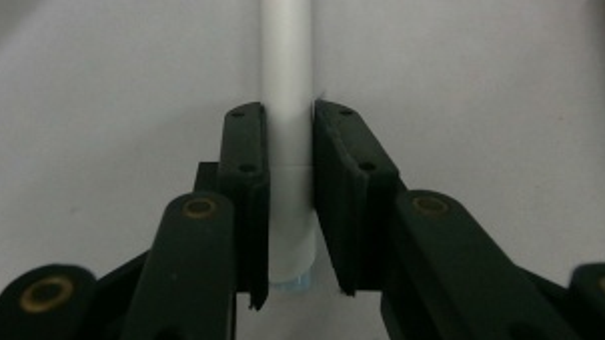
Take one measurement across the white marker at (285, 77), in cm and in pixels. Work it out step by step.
Real size ~ 1.1 cm
Endpoints: (260, 78), (311, 77)
Size in pixels = sqrt((311 - 260)**2 + (78 - 77)**2) = 51 px
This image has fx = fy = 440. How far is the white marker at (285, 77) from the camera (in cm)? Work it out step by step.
Distance from the camera = focal length * real size / size in pixels = 440 * 1.1 / 51 = 9.5 cm
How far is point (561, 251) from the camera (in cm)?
11.1
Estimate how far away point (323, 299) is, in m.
0.109
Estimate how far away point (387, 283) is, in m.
0.071
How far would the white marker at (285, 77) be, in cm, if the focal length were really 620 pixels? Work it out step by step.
Distance from the camera = focal length * real size / size in pixels = 620 * 1.1 / 51 = 13.4 cm
